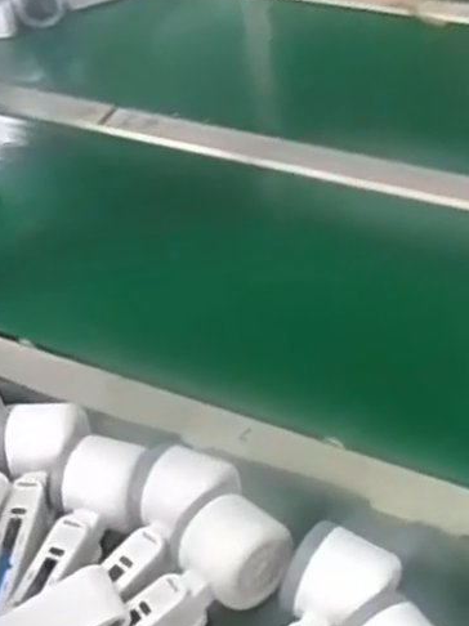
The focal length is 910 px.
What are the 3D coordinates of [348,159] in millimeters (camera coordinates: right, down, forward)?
(116, -152, 942)

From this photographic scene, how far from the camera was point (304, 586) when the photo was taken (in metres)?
0.505

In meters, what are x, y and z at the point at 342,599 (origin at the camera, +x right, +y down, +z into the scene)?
(0.061, 0.162, 0.499)

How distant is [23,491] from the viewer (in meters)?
0.579

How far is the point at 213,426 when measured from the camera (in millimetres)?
664

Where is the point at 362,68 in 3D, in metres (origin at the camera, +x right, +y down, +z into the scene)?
(0.161, -0.299, 1.176)

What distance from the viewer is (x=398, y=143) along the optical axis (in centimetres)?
122.0

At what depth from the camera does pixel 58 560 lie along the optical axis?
1.769ft

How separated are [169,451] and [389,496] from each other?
148mm

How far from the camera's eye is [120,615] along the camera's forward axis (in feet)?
1.623

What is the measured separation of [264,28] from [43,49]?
0.939 feet

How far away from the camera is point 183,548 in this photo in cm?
53.1

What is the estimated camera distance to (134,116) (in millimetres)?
989

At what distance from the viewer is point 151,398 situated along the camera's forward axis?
2.289ft
